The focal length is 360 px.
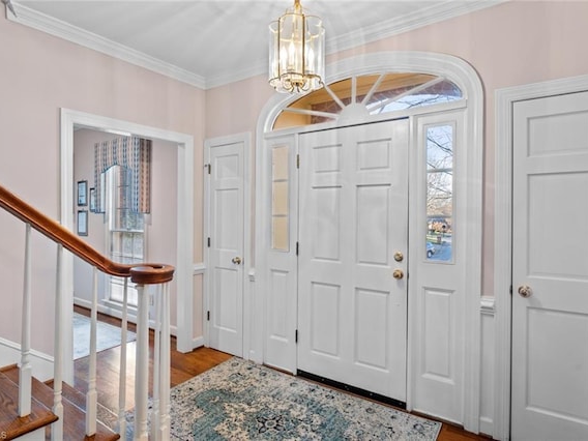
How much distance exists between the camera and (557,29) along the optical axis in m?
2.05

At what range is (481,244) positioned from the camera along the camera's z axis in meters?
2.26

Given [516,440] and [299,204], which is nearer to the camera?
[516,440]

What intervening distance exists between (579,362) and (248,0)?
2.92m

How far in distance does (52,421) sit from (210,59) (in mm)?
2871

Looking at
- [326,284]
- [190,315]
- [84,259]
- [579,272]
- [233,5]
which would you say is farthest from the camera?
[190,315]

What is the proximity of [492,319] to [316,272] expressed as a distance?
1.30 meters

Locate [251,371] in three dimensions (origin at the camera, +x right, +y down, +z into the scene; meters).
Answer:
(-0.38, 1.32, 3.13)

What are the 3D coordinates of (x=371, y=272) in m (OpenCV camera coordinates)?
(0.58, 0.39, 2.69)

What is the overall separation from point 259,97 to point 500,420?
304cm

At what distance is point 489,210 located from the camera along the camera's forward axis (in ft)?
7.34

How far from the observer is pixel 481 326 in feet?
7.40

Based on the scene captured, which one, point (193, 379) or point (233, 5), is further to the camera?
point (193, 379)

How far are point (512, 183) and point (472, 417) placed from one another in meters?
1.49

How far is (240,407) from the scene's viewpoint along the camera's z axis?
2541 mm

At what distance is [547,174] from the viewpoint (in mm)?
2070

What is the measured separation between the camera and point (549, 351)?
2.08 metres

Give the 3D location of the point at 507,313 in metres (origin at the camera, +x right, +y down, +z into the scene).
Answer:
(1.30, 0.57, 2.18)

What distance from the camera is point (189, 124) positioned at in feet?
11.7

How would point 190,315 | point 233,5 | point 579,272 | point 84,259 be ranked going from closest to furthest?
point 84,259
point 579,272
point 233,5
point 190,315

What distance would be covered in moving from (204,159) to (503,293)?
287 cm

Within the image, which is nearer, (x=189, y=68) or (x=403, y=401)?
(x=403, y=401)

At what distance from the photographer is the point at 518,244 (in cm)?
215
